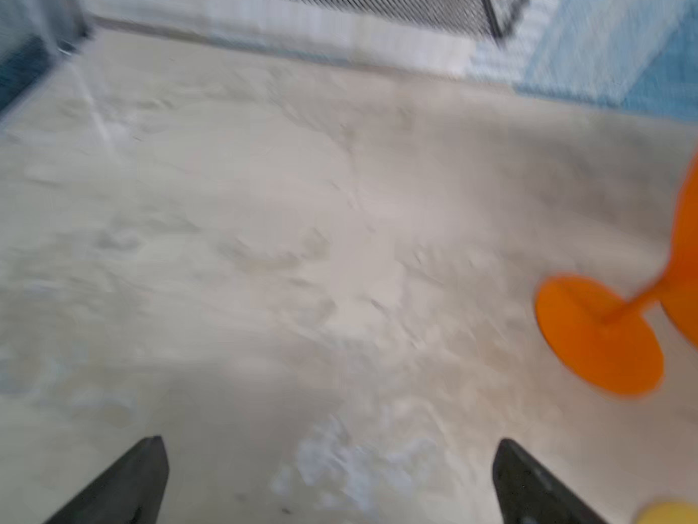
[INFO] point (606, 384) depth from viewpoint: 19.7 cm
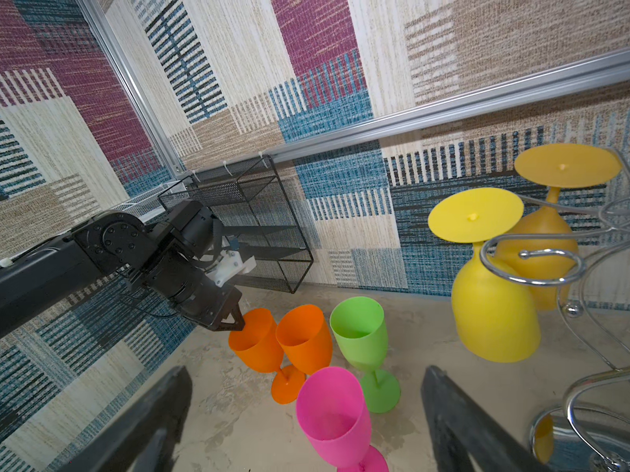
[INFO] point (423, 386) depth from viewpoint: 9.8 cm
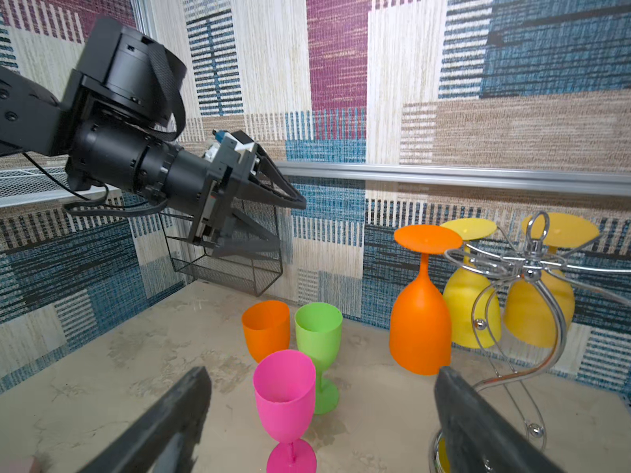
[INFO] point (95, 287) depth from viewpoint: 74.2 cm
